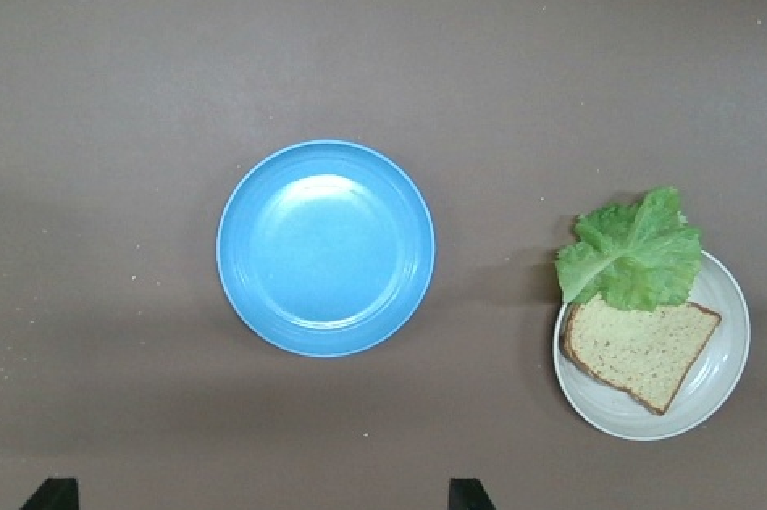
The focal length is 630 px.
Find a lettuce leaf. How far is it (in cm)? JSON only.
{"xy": [635, 255], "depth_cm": 57.4}
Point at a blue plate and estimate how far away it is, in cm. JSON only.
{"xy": [326, 226], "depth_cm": 58.4}
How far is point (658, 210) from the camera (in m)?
0.58
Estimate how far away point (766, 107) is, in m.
0.61
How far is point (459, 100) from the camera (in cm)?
58.9
